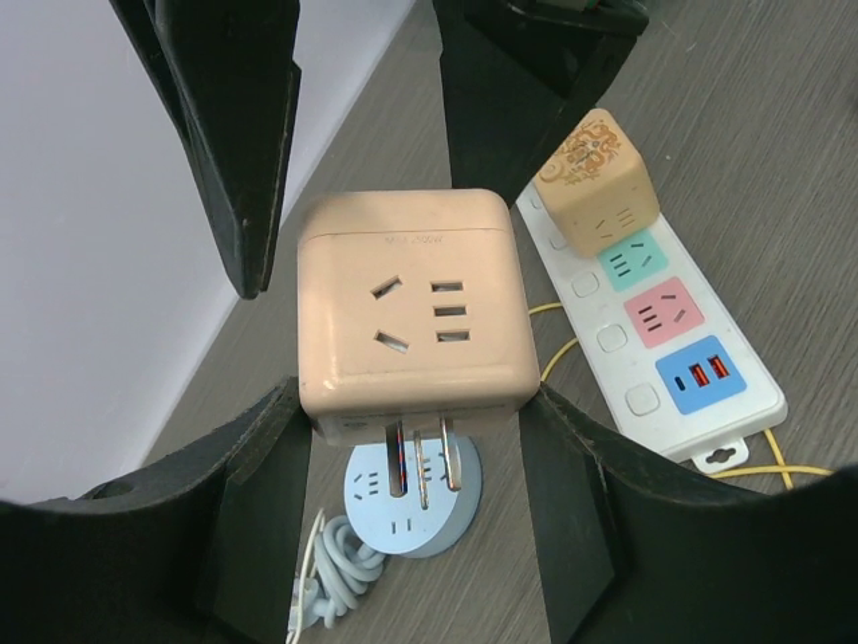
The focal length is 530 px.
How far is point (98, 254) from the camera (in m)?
0.56
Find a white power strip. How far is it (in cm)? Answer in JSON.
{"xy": [684, 381], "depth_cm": 27.4}
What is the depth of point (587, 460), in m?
0.09
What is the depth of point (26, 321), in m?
0.54
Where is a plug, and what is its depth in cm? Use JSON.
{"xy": [594, 187], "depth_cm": 28.6}
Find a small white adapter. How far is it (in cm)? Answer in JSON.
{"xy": [392, 523], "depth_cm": 35.3}
